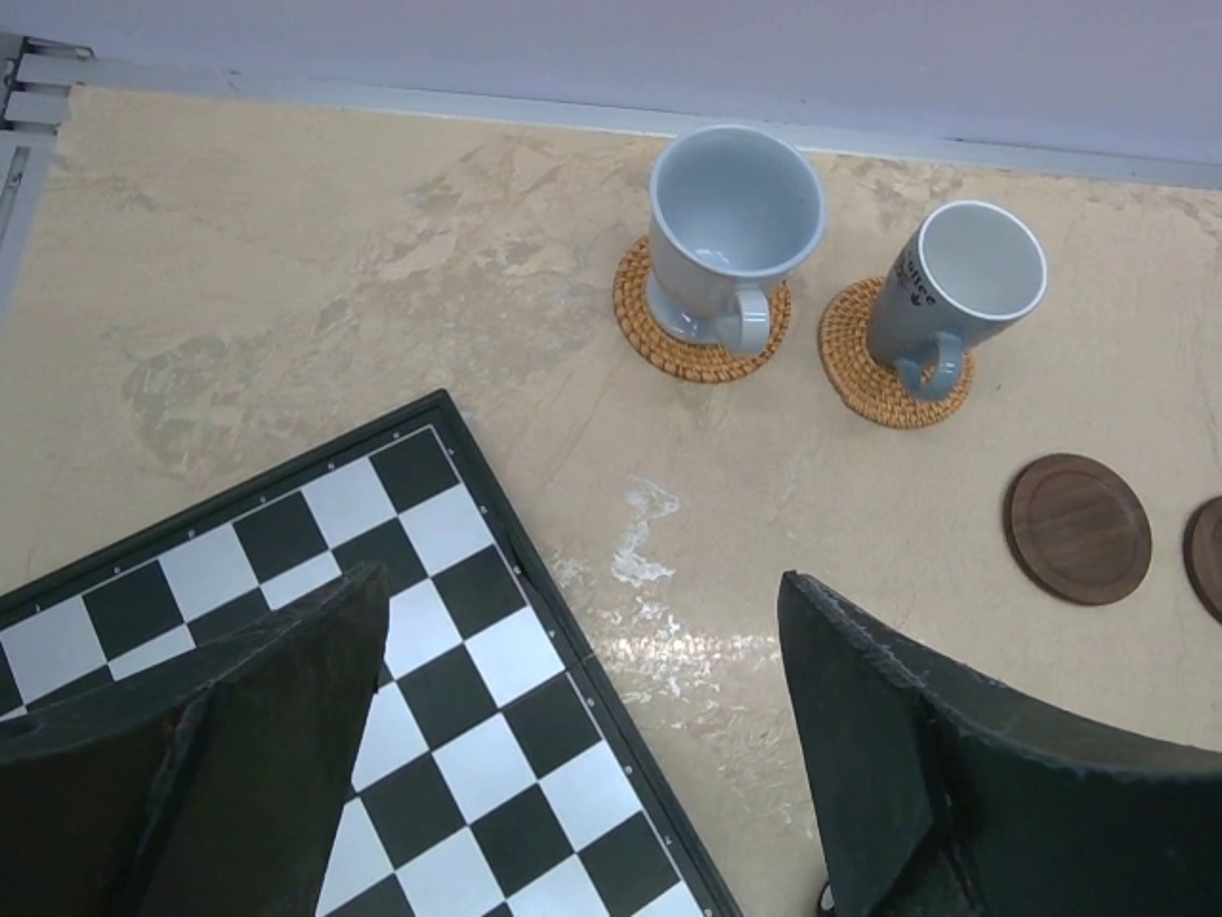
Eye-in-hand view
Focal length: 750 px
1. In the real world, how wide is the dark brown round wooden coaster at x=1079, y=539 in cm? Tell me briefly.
Around 9.0 centimetres across.
